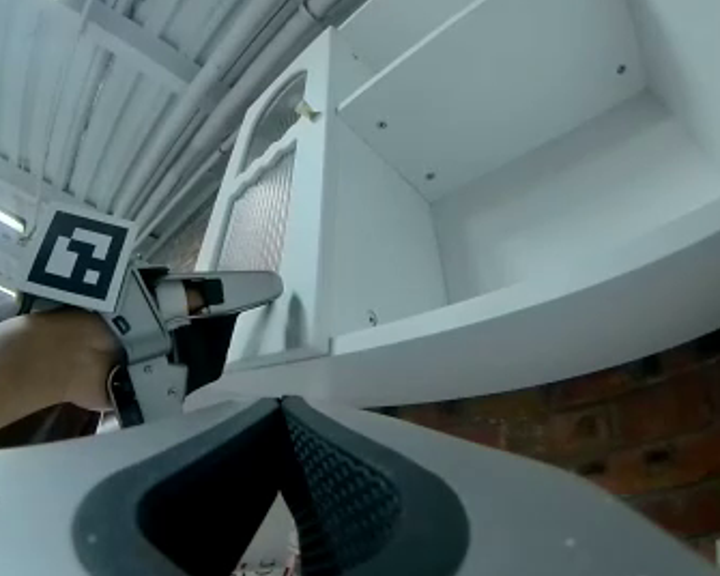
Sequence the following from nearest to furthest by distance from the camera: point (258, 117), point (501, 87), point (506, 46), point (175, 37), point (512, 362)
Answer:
point (512, 362) < point (506, 46) < point (501, 87) < point (258, 117) < point (175, 37)

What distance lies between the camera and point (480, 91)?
370mm

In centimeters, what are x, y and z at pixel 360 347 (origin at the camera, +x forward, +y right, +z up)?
(22.8, 0.1, -4.1)

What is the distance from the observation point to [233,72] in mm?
1230

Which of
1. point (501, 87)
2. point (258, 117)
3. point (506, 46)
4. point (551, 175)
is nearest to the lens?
point (506, 46)

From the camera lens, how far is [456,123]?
16.33 inches

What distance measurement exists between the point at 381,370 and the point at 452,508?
0.725ft

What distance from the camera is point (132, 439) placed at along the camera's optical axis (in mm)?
69

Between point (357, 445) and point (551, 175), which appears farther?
point (551, 175)

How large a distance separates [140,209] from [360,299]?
7.529 feet

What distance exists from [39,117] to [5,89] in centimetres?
34.1

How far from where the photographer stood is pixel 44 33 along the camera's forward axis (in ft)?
3.086

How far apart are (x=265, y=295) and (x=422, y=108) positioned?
1.071 ft

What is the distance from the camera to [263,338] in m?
0.277

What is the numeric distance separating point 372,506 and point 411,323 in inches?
5.65

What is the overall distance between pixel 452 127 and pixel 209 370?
0.423 meters

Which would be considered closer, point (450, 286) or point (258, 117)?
point (450, 286)

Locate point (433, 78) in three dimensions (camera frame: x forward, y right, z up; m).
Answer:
(0.355, 0.100, 0.252)

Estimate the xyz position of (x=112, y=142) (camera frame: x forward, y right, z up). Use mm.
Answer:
(1751, -1760, 1035)

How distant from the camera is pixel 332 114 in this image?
0.387 m

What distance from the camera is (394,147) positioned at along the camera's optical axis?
0.447 metres

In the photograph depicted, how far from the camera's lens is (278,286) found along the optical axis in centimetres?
24.9

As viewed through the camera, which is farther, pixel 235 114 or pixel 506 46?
pixel 235 114
